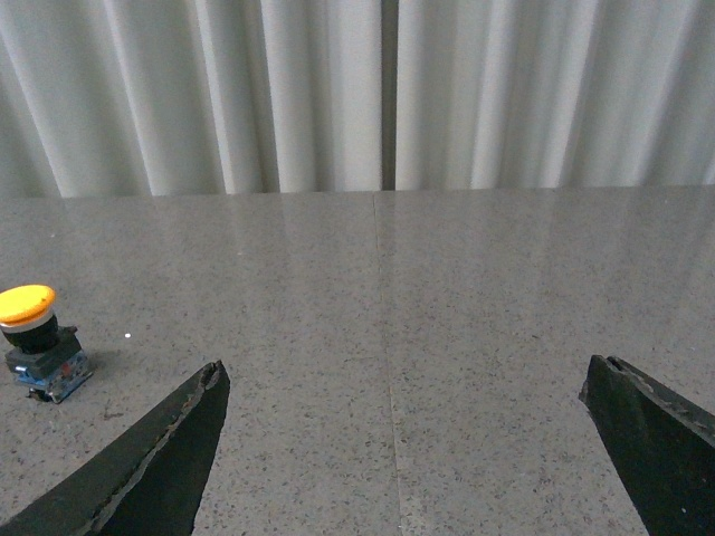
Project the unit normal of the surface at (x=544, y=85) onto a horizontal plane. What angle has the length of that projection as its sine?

90°

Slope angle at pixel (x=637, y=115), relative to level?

88°

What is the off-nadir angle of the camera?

60°

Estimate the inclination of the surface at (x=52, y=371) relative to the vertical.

6°

